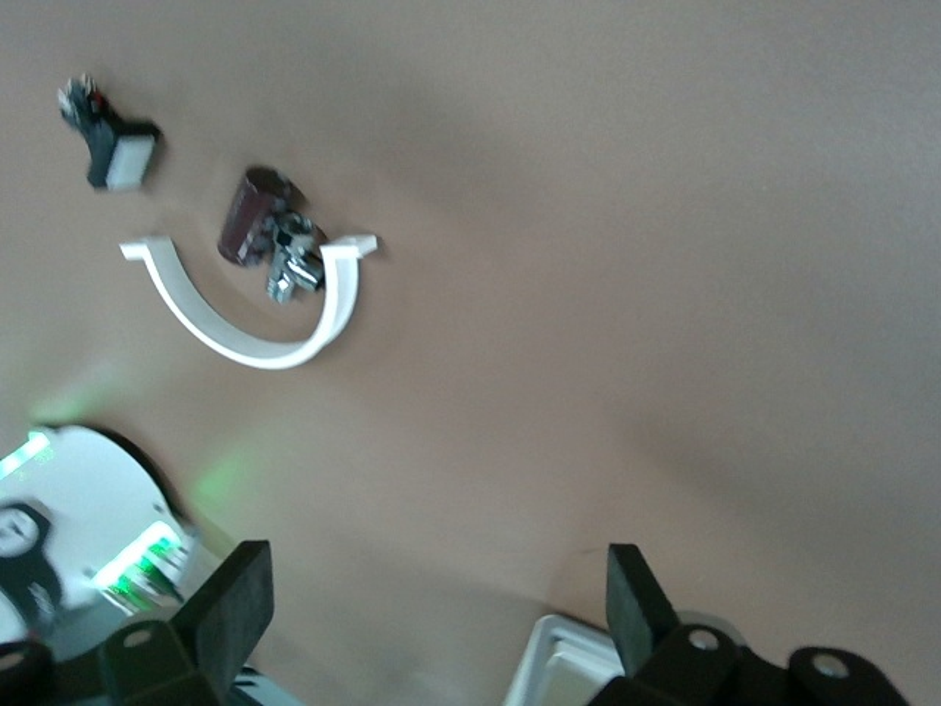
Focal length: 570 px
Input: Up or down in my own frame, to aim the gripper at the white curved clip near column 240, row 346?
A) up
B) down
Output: A
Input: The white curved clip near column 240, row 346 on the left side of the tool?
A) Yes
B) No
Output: A
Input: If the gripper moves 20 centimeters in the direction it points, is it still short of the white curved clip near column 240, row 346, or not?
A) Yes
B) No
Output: A
